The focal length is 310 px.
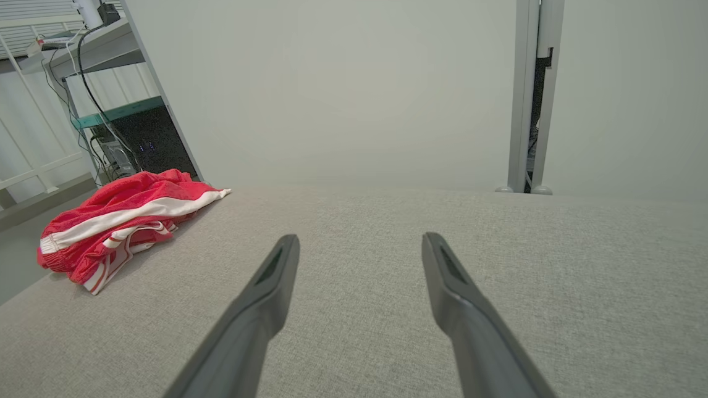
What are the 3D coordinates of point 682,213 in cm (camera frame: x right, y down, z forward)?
(33.0, 1.5, 29.0)

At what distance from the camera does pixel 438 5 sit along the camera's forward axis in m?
0.522

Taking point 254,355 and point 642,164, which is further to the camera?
point 642,164

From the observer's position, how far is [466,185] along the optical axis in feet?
2.176

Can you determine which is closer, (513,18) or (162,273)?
(162,273)

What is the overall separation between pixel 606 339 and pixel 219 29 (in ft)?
2.840

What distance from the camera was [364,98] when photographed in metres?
0.659

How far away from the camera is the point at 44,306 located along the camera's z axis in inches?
14.15

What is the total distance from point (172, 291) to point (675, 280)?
1.453ft

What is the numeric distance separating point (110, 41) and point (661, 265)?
133.9 cm

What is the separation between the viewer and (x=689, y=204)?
0.993 ft

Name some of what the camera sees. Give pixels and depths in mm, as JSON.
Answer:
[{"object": "garment", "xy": [118, 219], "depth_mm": 363}]

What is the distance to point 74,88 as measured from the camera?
113.8cm

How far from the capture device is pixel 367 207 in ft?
1.342

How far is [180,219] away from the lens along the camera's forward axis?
45.9 cm

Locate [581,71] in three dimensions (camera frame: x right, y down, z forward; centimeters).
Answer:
(37.7, -21.2, 48.4)

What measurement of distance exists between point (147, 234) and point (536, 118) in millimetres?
669

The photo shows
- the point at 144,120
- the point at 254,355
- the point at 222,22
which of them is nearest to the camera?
the point at 254,355
